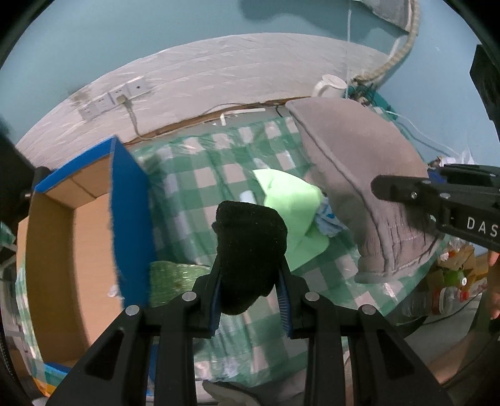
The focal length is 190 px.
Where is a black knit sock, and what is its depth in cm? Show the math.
Position in the image: (250, 233)
Opposite edges: (246, 203), (257, 298)
Span in the image = sqrt((257 - 246)**2 + (298 - 203)**2) = 96 px
True span ~ 5.4 cm
Depth = focal length * true span / span in the image = 190 * 5.4 / 96 = 10.7 cm
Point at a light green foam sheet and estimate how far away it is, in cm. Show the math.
Position in the image: (296, 199)
Opposite edges: (282, 171), (315, 256)
Span in the image = sqrt((315 - 282)**2 + (256 - 171)**2) = 91 px
True span ~ 14.1 cm
Depth = focal length * true span / span in the image = 190 * 14.1 / 91 = 29.4 cm
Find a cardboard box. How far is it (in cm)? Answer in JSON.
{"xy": [89, 237], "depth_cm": 25.9}
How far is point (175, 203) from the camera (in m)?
0.27
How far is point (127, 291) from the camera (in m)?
0.14
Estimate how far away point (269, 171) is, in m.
0.30
